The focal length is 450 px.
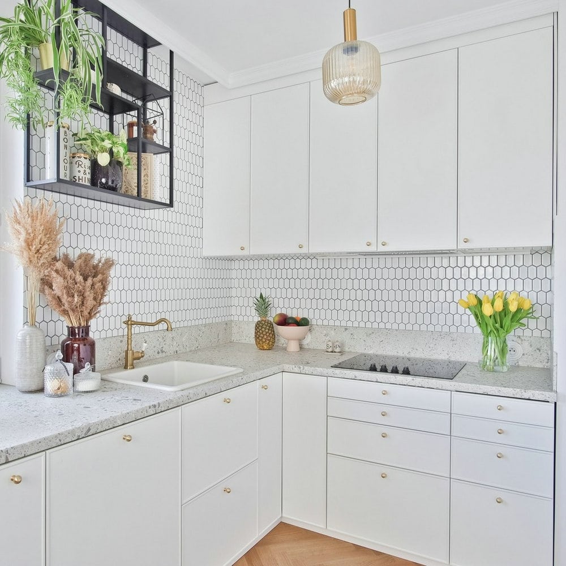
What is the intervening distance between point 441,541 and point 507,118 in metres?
2.02

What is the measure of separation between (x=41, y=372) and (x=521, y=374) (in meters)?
2.17

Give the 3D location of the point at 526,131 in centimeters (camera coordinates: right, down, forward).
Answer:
(114, -71, 210)

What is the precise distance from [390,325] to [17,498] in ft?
6.98

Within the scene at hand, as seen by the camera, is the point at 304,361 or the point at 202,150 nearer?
the point at 304,361

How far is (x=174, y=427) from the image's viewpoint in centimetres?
174

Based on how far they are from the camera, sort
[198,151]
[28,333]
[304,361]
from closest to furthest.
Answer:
[28,333] < [304,361] < [198,151]

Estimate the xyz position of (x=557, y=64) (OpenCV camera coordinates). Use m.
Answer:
(1.22, -0.97, 1.99)

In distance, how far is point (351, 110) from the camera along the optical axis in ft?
8.23

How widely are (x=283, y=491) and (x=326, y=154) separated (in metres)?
1.91

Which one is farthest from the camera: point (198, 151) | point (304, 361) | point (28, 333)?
point (198, 151)

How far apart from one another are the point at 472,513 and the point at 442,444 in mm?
311

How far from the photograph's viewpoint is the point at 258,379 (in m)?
2.26

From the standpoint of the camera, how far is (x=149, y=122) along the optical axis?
2.57 meters

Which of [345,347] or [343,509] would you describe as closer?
[343,509]

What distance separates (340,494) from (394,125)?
77.1 inches

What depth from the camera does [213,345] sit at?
3092 millimetres

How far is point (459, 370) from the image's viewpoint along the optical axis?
2326 millimetres

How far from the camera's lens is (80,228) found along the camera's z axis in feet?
7.00

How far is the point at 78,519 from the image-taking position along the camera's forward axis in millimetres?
1367

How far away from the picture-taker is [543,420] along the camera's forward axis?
188 cm

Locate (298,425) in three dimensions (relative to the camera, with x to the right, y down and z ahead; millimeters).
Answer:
(84, 770, 2414)

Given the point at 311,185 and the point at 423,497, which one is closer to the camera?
the point at 423,497
